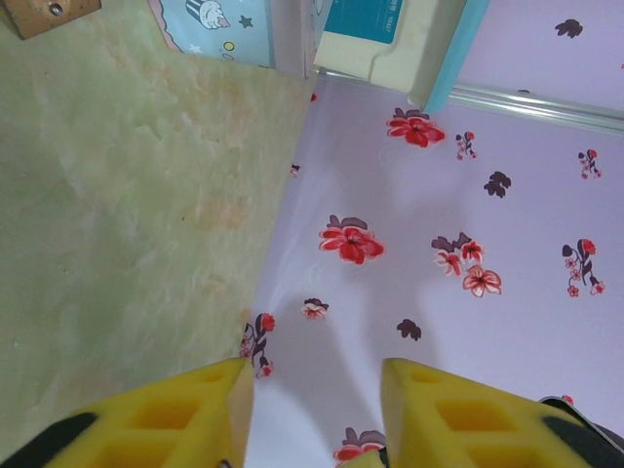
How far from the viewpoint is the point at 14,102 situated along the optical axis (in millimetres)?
119

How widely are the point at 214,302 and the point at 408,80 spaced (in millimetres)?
296

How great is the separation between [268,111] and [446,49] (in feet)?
0.65

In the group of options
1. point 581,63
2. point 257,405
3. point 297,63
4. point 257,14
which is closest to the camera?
point 257,14

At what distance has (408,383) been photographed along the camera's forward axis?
0.07 metres

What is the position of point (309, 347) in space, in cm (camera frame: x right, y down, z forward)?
(-0.4, 19.1, 64.1)

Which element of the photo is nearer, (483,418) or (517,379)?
(483,418)

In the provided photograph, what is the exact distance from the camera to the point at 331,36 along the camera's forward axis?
370 mm

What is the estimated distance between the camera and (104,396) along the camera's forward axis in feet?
0.69

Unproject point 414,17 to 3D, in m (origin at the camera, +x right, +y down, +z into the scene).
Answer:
(0.089, -0.187, 0.329)

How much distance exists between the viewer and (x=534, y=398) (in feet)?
2.04

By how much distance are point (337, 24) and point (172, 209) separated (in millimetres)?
241

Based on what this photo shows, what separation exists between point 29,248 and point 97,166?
0.04m

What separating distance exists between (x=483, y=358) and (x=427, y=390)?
0.66 m

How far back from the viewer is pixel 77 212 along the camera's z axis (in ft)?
0.52

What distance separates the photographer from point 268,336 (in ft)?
2.12

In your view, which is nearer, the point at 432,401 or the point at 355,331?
the point at 432,401

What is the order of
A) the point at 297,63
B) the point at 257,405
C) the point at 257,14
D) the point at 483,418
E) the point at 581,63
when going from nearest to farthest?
the point at 483,418, the point at 257,14, the point at 297,63, the point at 257,405, the point at 581,63

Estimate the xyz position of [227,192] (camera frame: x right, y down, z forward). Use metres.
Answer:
(-0.078, -0.038, 0.353)

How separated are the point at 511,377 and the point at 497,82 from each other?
55.2cm

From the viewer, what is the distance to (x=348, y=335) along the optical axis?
25.53 inches

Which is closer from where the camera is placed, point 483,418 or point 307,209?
point 483,418

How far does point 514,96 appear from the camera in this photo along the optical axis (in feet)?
2.50
